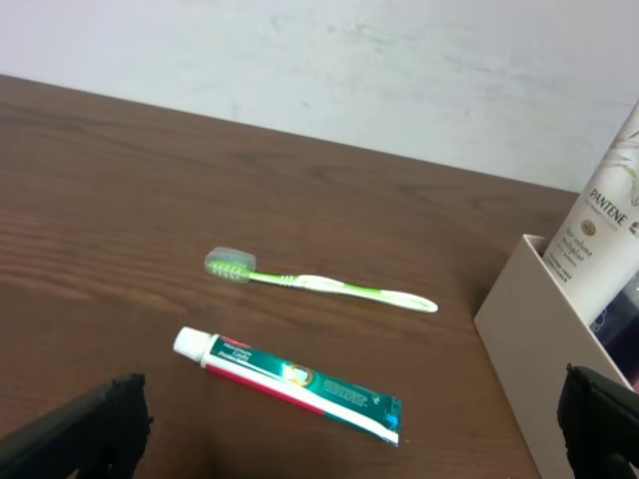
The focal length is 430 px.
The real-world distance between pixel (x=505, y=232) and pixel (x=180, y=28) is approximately 45cm.
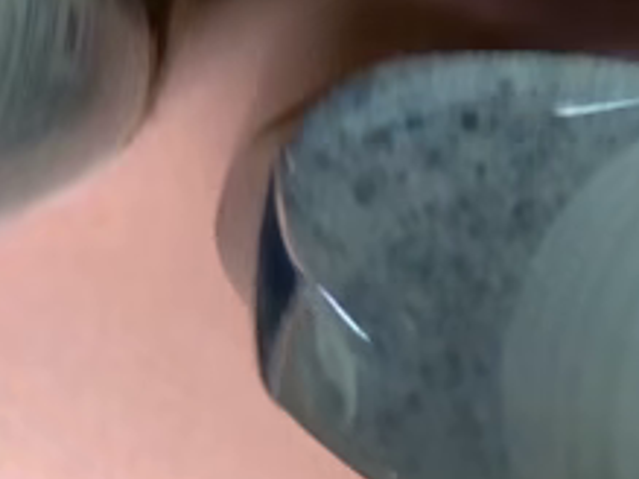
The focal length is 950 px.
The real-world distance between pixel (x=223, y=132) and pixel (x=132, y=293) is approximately 3cm.
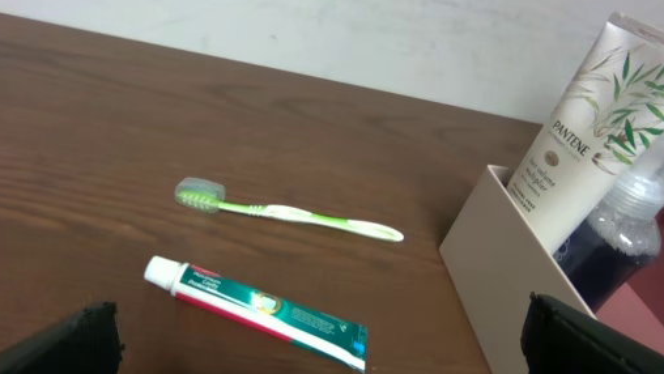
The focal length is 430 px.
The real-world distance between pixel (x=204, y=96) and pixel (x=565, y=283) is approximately 40cm.
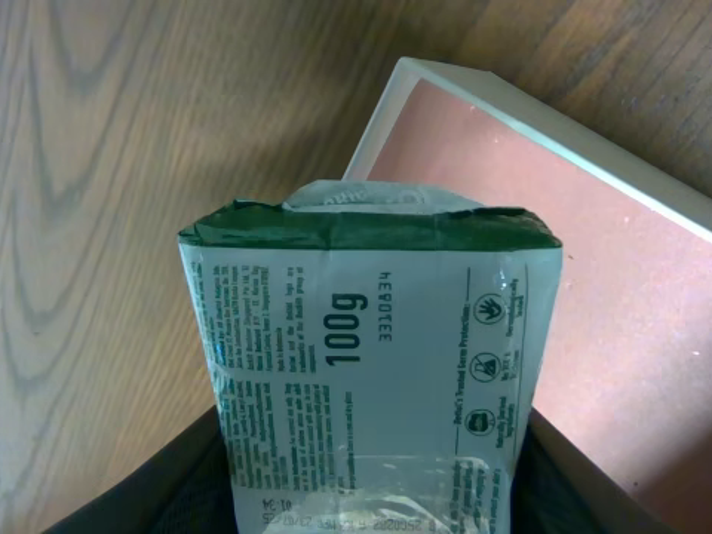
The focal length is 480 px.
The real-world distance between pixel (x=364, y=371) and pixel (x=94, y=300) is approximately 33cm.
